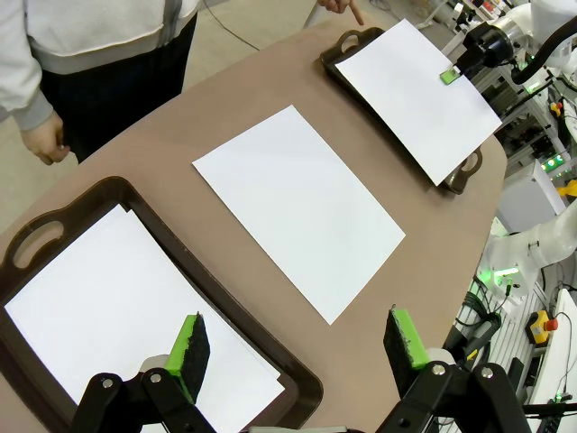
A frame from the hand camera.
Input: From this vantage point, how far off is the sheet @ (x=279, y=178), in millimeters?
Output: 480 mm.
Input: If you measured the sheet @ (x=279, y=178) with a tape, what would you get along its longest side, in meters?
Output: 0.292 m.
